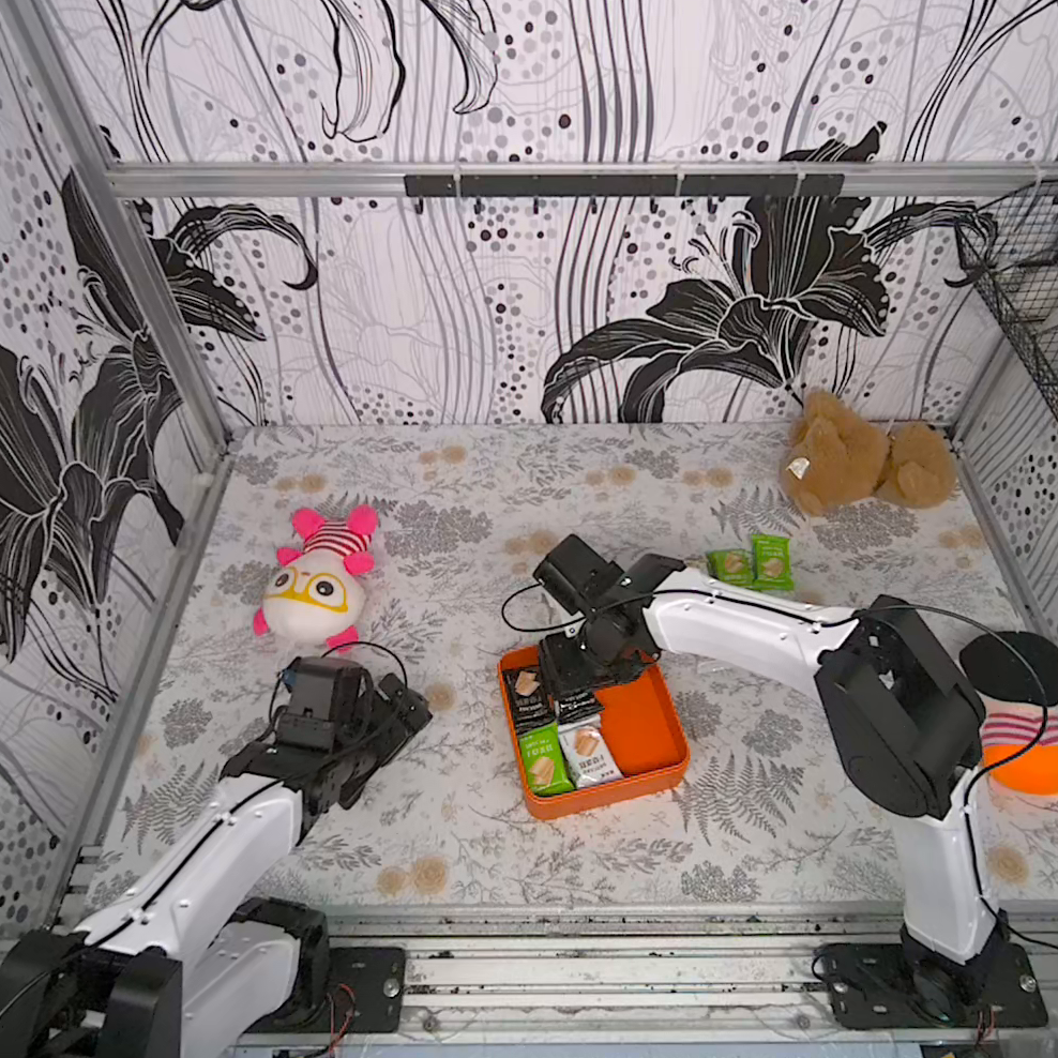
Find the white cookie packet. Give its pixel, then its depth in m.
(592, 761), 0.871 m
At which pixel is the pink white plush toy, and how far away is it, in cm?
(315, 591), 96.0 cm
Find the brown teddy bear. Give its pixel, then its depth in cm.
(839, 461), 106.9 cm
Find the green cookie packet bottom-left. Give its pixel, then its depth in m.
(546, 761), 0.870 m
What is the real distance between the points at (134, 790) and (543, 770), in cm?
46.4
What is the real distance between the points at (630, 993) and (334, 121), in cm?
98.1
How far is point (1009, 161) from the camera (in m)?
0.95
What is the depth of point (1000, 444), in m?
1.19
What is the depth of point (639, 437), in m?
1.24
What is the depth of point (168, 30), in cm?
82.0
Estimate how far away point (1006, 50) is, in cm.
85.1
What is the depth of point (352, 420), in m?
1.26
